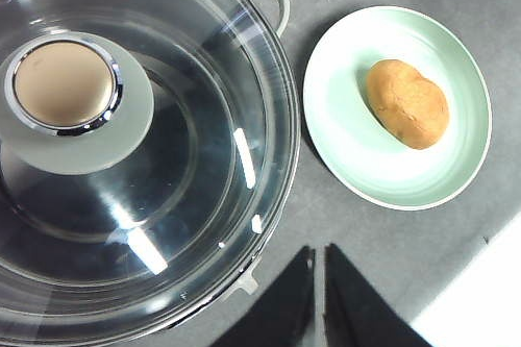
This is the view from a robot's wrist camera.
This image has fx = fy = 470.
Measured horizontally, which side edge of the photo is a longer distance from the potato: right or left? left
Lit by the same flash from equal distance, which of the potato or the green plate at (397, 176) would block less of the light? the potato
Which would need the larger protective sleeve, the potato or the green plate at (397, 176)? the green plate
